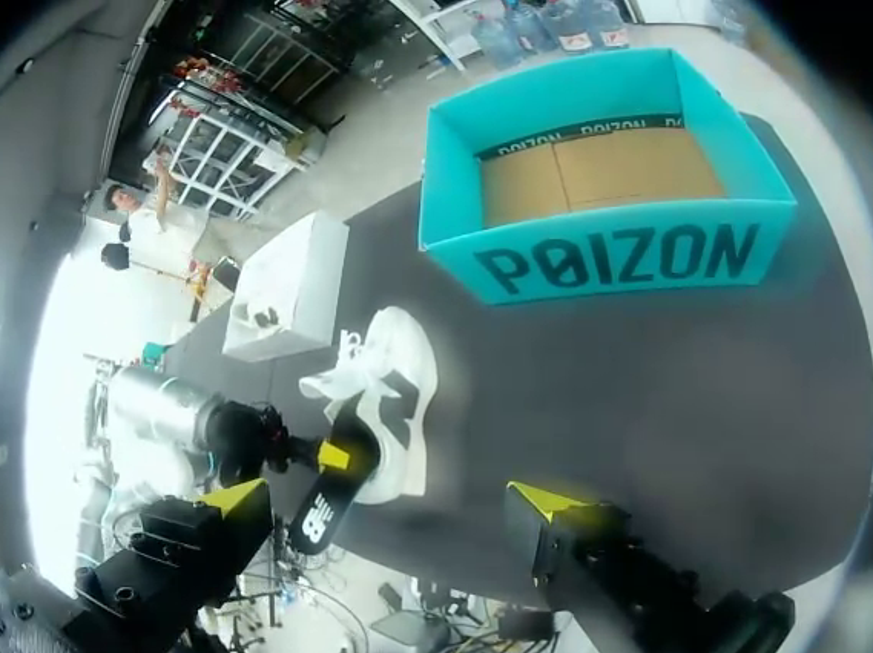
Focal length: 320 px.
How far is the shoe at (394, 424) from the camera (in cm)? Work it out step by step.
Actual span: about 22.4 cm
Opposite edges: (355, 346), (426, 487)
Apparent span = sqrt((426 - 355)^2 + (487 - 346)^2) = 158 px
Distance from the camera = focal length * actual span / apparent span = 320 * 22.4 / 158 = 45.4 cm
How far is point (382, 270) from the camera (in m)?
0.589
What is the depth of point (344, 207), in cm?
224.5
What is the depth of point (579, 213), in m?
0.212
